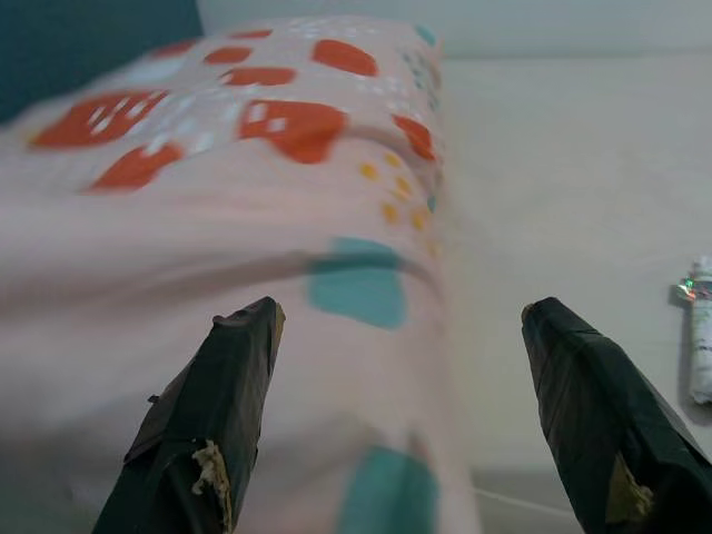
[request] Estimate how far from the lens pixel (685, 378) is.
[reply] The depth is 28.4 centimeters.
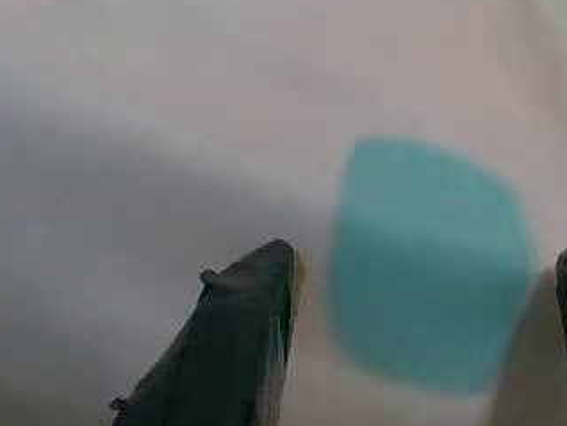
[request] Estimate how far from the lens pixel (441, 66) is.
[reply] The depth is 12.9 centimeters.
